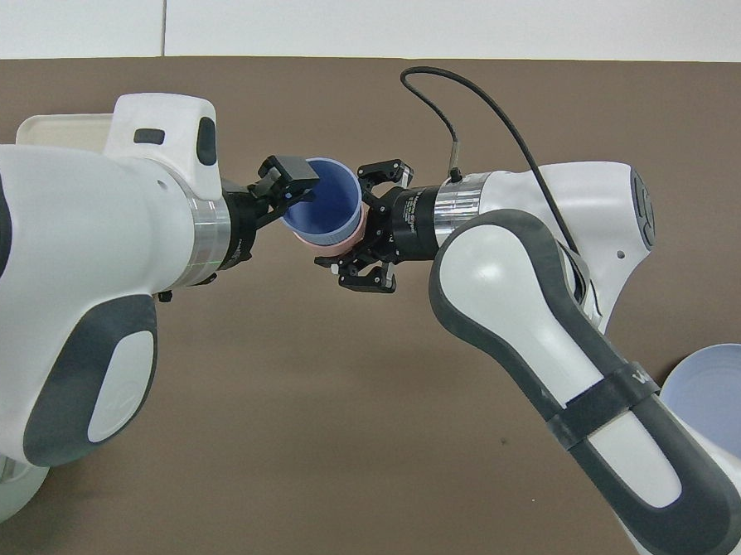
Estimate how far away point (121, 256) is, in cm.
29.5
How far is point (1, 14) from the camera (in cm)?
91.9
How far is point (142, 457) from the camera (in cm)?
81.9
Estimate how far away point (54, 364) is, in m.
0.284
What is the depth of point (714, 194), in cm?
87.8
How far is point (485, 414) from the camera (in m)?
0.840
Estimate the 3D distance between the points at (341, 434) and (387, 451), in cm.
7.2
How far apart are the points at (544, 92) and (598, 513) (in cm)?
64.2
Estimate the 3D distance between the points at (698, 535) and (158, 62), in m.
0.942
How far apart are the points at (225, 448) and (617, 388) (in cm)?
65.8
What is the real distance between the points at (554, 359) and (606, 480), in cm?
7.5
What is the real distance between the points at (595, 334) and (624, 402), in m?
0.044
